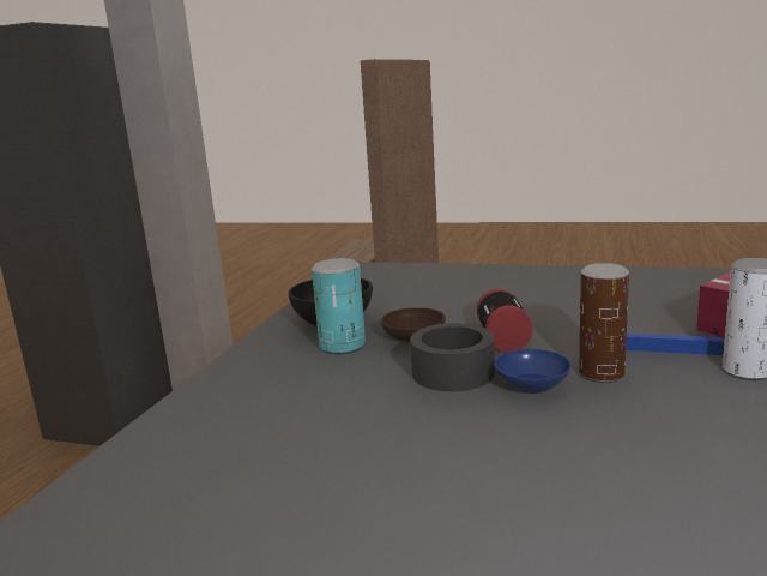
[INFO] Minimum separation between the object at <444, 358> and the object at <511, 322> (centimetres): 2
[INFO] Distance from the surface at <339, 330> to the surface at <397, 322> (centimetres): 12
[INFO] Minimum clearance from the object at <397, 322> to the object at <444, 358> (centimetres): 4
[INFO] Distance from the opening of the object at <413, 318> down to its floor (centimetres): 2
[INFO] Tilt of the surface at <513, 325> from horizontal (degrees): 90
